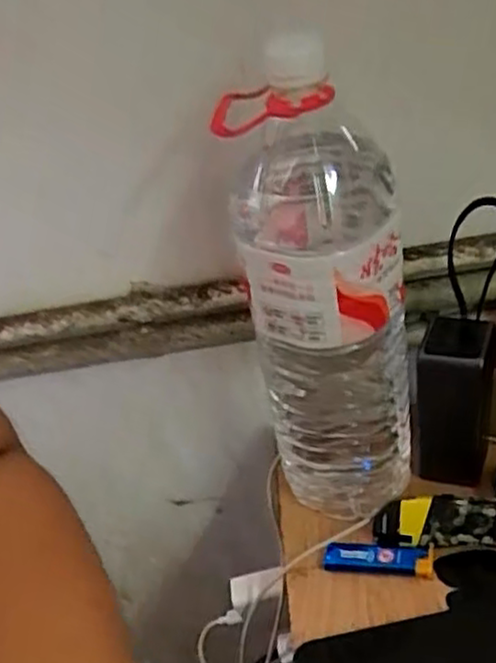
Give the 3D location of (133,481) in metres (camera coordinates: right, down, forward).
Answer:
(-0.117, 0.156, 0.748)

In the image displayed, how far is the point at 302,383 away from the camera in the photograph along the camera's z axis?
1.619 feet

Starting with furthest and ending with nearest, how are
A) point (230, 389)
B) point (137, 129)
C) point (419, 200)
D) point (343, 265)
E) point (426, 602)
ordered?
point (419, 200), point (230, 389), point (137, 129), point (426, 602), point (343, 265)

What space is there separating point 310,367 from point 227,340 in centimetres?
13.3

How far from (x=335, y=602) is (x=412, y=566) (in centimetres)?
6.3

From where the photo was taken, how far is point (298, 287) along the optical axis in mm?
437

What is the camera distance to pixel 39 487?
330mm

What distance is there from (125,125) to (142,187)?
0.042 metres

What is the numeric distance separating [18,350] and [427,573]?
35.8cm

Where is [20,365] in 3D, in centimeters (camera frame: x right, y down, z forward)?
(-17.9, 3.1, 59.7)

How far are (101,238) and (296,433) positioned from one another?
0.215m

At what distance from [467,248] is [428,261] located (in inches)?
1.23

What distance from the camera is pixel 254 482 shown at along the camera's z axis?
72.8 centimetres

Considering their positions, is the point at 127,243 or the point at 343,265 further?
the point at 127,243

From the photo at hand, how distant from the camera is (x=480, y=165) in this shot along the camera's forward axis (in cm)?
67.6

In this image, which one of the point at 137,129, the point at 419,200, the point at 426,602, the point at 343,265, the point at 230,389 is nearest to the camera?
the point at 343,265

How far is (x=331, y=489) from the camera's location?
559mm

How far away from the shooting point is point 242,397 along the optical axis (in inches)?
26.23

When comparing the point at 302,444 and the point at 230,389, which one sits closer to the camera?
the point at 302,444

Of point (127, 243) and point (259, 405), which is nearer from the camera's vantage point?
point (127, 243)

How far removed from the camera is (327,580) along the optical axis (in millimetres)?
521

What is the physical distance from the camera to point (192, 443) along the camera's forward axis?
0.715 meters

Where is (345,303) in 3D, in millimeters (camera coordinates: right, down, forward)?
(59, -14, 444)
